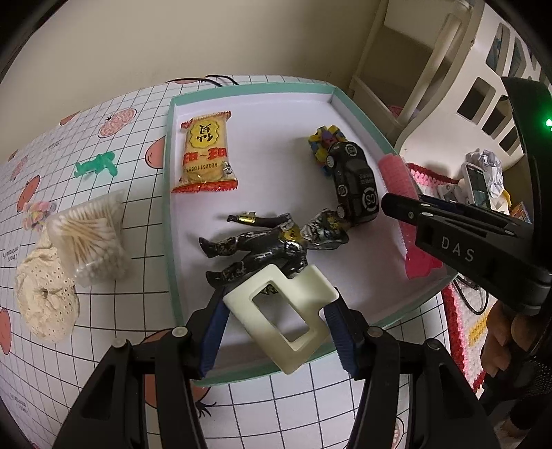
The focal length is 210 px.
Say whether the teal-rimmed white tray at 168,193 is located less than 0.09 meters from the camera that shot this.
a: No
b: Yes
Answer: a
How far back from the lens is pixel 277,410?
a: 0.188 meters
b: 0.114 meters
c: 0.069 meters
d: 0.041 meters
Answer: b
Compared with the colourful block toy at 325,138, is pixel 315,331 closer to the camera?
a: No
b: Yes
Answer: b
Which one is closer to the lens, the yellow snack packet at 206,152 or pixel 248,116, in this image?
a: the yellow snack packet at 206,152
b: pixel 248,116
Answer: a
